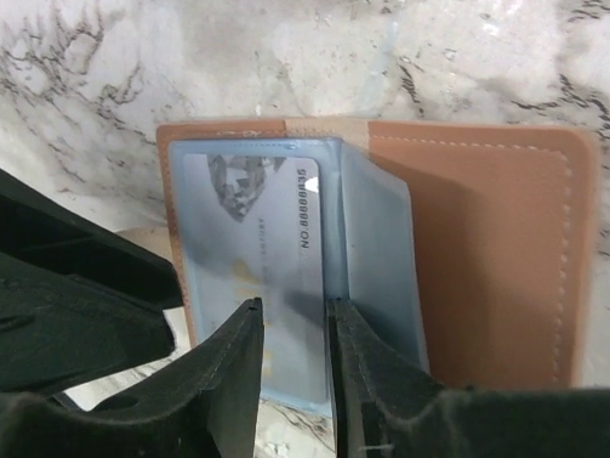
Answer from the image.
distance from camera to the spot at pixel 224,422? I need it in mm.
89 millimeters
Let me check the distance from the spot at pixel 423,32 to the spot at pixel 360,137. I need it in mm.
32 millimeters
Depth of the spot at pixel 566,333 from the viewer? I need it in mm.
118 millimeters
camera to the spot at pixel 221,331 distance pls
I need it in mm.
116 millimeters
For my depth test, please say which of the spot at pixel 360,137 and the spot at pixel 119,451 is the farther object.
The spot at pixel 360,137
How far is the spot at pixel 423,32 from where the picture was taken? I need it in mm.
124 millimeters
Checking: how far is the spot at pixel 241,324 from my camera right now? I need it in mm.
120 millimeters
